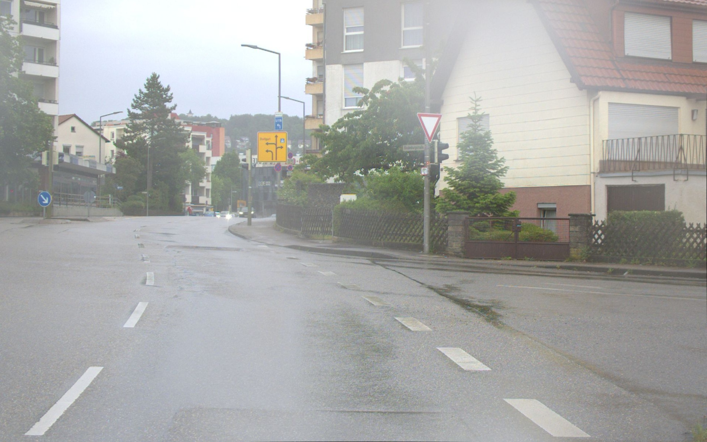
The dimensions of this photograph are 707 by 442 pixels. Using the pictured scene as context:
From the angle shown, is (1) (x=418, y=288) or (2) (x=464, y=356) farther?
(1) (x=418, y=288)

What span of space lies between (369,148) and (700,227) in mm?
14421

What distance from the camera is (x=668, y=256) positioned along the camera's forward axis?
28052 mm

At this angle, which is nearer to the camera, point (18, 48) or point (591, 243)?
point (591, 243)

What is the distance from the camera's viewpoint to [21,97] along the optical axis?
74418 mm

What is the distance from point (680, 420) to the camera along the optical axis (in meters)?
8.84

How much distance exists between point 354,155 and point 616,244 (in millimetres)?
14410

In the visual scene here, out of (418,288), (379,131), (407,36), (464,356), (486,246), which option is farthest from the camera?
(407,36)

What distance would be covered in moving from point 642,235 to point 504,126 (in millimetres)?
8723

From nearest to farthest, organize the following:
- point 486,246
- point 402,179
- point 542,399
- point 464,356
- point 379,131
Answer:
point 542,399 → point 464,356 → point 486,246 → point 402,179 → point 379,131

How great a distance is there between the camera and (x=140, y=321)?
564 inches

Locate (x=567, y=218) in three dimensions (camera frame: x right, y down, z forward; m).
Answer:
(5.03, 0.06, 29.36)

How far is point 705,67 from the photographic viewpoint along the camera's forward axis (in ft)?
114

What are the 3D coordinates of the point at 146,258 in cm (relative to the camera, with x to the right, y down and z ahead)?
(-423, 87, 2610)

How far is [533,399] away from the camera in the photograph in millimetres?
9690

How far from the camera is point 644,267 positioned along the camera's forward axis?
26.3 meters

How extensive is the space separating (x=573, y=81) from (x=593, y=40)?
1190mm

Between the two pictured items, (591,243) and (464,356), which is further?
(591,243)

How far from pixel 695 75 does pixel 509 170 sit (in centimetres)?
626

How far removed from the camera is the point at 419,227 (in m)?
32.6

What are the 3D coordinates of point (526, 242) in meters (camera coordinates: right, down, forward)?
(4.15, 0.62, 29.96)

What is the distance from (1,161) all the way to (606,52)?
164 feet

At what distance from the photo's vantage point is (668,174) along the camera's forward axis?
30458 mm
